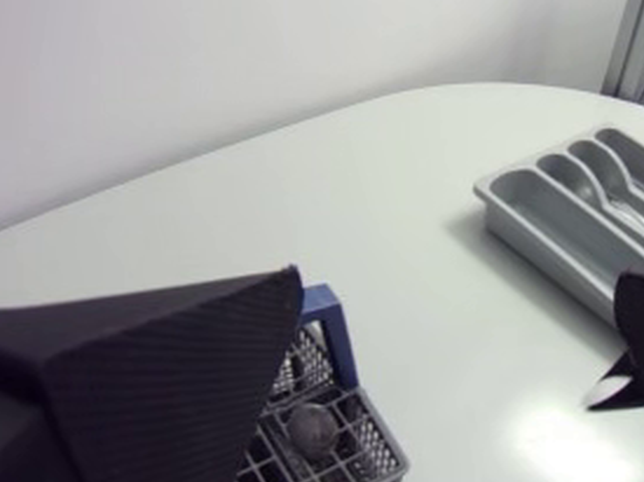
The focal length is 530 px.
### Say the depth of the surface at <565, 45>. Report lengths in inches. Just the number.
41.3

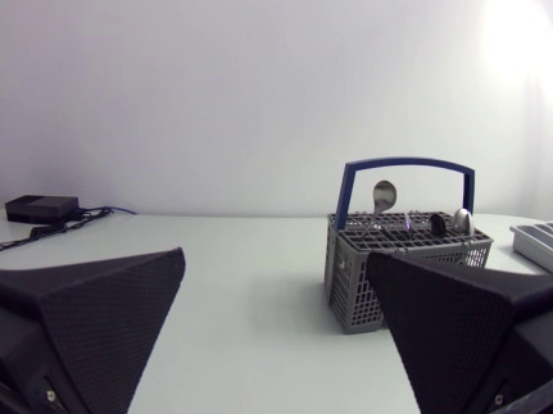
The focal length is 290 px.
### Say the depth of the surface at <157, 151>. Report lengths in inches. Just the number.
29.8

